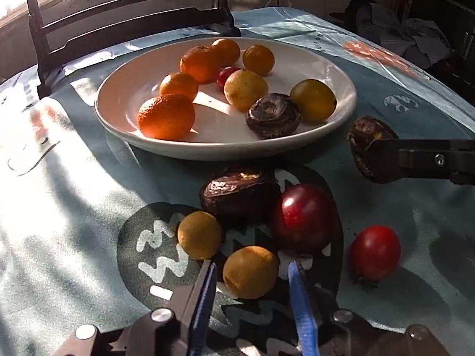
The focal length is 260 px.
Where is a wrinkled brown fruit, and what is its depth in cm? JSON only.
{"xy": [240, 195], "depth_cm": 13.6}
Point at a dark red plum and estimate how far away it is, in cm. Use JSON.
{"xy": [305, 217], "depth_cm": 12.9}
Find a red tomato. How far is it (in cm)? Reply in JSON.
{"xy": [373, 251], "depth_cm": 12.4}
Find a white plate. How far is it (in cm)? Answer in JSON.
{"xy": [226, 150], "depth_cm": 15.1}
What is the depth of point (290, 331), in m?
0.118
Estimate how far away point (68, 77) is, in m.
0.315
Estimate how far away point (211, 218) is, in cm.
14.0
